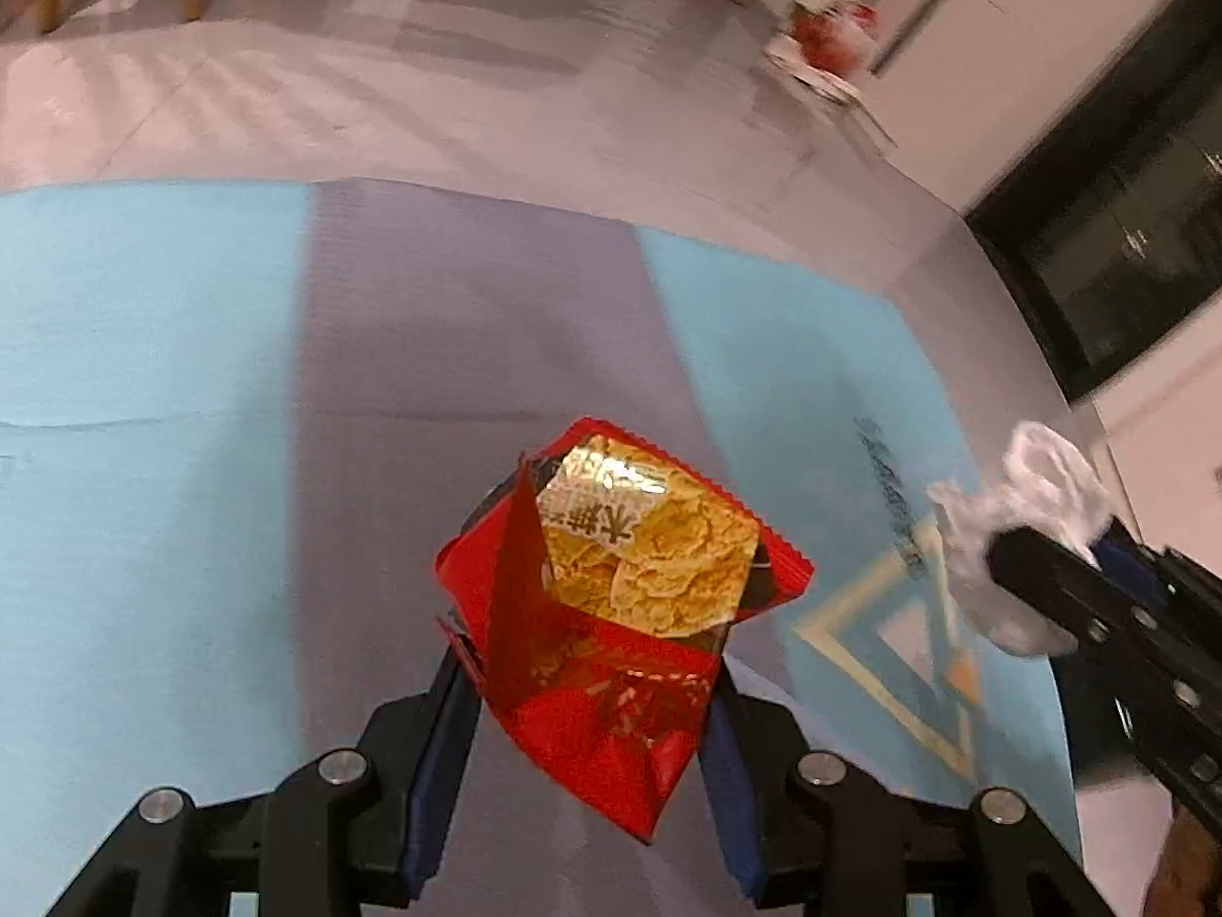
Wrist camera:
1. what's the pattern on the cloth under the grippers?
It has wide light blue and greyish purple bands, with a triangle outline on the right.
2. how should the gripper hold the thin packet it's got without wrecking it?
light grip, don't crush it
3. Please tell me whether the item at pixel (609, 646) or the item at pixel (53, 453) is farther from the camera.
the item at pixel (53, 453)
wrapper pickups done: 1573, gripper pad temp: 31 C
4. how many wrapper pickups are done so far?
1573 pickups
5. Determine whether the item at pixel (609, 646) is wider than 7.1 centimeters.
nope
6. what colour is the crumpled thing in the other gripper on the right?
white
